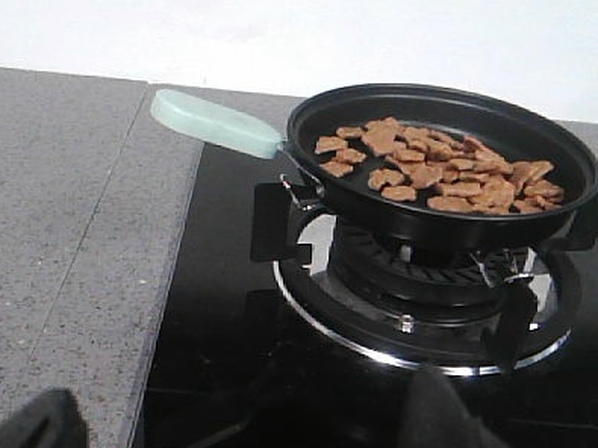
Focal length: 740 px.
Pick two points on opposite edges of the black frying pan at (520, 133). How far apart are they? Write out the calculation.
True span ~ 21.7 cm
Edges: (151, 110), (591, 198)
Apparent span = sqrt((591 - 151)**2 + (198 - 110)**2) = 449 px
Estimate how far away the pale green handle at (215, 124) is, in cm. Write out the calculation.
True span ~ 6.4 cm
Edges: (152, 103), (281, 146)
Apparent span = sqrt((281 - 152)**2 + (146 - 103)**2) = 136 px
Distance from the camera = focal length * true span / apparent span = 740 * 6.4 / 136 = 34.8 cm
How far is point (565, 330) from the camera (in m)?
0.403
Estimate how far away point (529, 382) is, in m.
0.379
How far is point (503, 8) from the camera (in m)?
0.617
